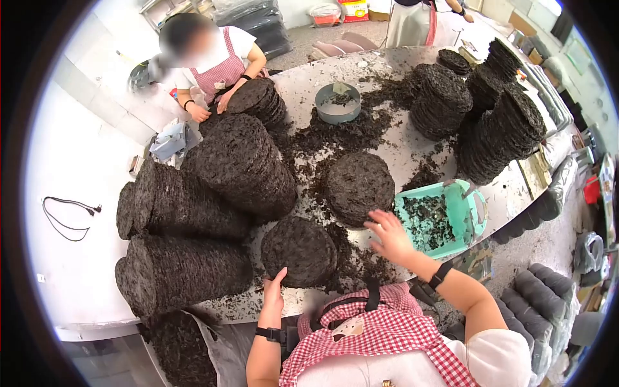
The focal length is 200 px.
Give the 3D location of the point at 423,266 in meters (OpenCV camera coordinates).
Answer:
(0.216, 0.152, 0.393)

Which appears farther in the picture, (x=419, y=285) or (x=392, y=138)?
(x=392, y=138)

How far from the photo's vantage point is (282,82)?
0.885 m

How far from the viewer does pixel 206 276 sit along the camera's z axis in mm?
429

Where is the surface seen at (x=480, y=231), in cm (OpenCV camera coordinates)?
(49.5, 10.4, 49.5)

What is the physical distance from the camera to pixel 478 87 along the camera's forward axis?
0.581m

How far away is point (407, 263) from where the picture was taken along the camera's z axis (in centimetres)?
41.4

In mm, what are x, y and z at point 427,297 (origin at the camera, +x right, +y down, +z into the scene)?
(226, 222, 366)

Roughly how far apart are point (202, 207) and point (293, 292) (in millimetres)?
425

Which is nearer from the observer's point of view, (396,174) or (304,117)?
(396,174)

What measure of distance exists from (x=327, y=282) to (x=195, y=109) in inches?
39.59

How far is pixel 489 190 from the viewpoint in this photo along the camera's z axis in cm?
65.2

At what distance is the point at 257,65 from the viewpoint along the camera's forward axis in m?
0.801

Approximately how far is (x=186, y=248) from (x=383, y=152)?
0.748m

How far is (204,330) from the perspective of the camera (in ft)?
1.801

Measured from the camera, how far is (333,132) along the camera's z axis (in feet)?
2.538

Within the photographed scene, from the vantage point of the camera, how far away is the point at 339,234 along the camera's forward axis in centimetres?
68.4

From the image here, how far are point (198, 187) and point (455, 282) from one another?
69.8cm

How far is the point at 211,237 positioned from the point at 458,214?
841 mm

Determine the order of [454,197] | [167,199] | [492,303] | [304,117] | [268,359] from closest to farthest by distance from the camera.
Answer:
[492,303] → [268,359] → [167,199] → [454,197] → [304,117]

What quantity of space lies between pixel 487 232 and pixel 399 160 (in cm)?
49.5

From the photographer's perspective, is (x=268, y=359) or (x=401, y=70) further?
(x=401, y=70)

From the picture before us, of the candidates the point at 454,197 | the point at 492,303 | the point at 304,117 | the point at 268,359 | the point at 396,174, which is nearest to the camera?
the point at 492,303
